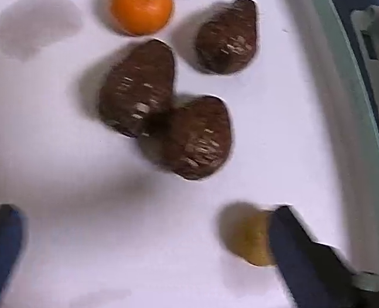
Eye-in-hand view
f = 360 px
Question: Quick one: the surface at x=205, y=11 or the small yellowish fruit located at x=246, y=236, which is farther out from the camera?
Answer: The surface at x=205, y=11.

Question: Compute the depth of the surface at x=80, y=126 in camera coordinates. (in centimetres) No need to be exact.
Answer: 18 cm.

Question: how far away is the surface at x=93, y=90 from the camera in this shot
(in centimetres) No need to be exact.
Answer: 18 cm.

